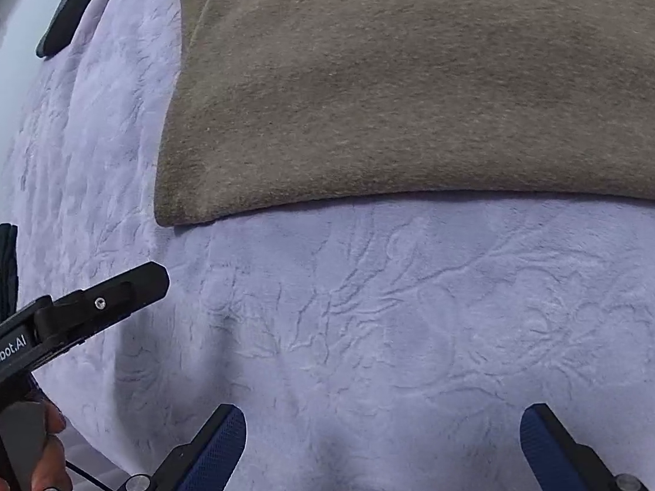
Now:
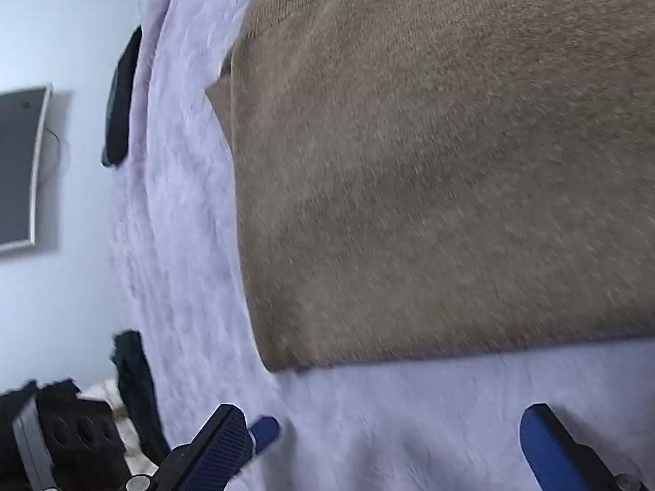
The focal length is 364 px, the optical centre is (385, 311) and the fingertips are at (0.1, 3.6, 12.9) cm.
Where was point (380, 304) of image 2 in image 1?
[273, 158]
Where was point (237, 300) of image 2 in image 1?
[137, 175]
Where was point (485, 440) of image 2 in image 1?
[330, 273]
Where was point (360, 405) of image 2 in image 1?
[229, 251]
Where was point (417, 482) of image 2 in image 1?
[264, 321]
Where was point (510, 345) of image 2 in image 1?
[363, 188]
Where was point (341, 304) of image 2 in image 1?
[240, 161]
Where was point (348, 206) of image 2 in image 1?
[271, 91]
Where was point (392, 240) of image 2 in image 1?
[296, 117]
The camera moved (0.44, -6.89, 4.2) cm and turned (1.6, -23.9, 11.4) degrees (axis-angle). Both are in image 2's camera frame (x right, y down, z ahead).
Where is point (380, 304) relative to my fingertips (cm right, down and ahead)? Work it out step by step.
Match in image 1: (273, 158)
Lens distortion: too large to triangulate
Depth by eye ≈ 15.3 cm
Right of the camera = (x − centre x) × depth ÷ focal length = (380 − 385) × 15.3 ÷ 364 = -0.2 cm
Down from the camera = (y − centre y) × depth ÷ focal length = (304 − 311) × 15.3 ÷ 364 = -0.3 cm
Offset = (right, down, depth) − fingertips = (-0.2, -0.3, 15.3) − (0.1, 3.6, 12.9) = (-0.3, -3.9, 2.4) cm
Between the fingers? no
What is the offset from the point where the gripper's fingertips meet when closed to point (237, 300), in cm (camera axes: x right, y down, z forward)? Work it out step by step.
Match in image 1: (137, 175)
Lens distortion: too large to triangulate
Depth by eye ≈ 27.3 cm
Right of the camera ≈ -11.8 cm
Down from the camera ≈ -0.9 cm
Offset = (right, down, depth) − fingertips = (-11.8, -0.9, 27.3) − (0.1, 3.6, 12.9) = (-11.9, -4.5, 14.4) cm
Between the fingers? no
